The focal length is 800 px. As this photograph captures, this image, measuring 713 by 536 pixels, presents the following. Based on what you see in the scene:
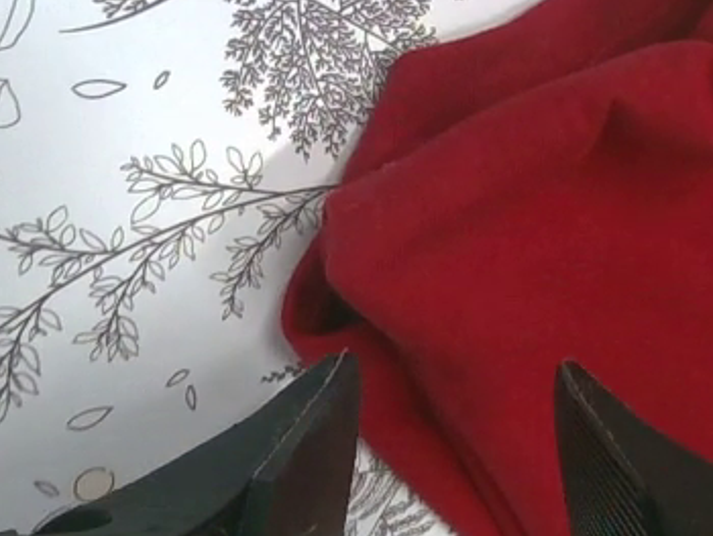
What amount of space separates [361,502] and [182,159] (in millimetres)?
93

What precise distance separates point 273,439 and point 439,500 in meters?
0.111

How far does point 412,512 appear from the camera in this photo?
205 mm

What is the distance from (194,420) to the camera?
0.171 meters

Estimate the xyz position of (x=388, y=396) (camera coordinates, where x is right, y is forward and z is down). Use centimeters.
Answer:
(0.8, 18.6, 3.0)

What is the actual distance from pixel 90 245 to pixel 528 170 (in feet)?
0.278

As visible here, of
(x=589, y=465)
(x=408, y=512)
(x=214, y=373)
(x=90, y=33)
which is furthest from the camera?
(x=408, y=512)

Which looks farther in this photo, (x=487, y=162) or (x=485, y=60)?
(x=485, y=60)

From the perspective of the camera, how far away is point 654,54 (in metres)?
0.161

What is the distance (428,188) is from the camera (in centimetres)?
15.3

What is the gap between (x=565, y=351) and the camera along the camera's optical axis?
0.622 ft

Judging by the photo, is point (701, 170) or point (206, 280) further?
point (701, 170)

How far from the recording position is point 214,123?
0.161 meters

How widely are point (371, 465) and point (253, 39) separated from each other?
0.335ft

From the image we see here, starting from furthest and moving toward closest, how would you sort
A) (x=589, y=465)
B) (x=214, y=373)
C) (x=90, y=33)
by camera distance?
(x=214, y=373), (x=90, y=33), (x=589, y=465)

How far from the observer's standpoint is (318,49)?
16.8cm

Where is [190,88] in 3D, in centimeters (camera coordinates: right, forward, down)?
(-3.1, 15.7, -3.4)

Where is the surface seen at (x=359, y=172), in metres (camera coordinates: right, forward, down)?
(0.001, 0.174, -0.021)

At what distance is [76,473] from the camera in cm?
16.1

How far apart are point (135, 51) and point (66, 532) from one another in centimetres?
10.2

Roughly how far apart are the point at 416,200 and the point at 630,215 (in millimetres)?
65

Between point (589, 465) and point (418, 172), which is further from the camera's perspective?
point (418, 172)

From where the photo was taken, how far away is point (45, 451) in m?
0.158
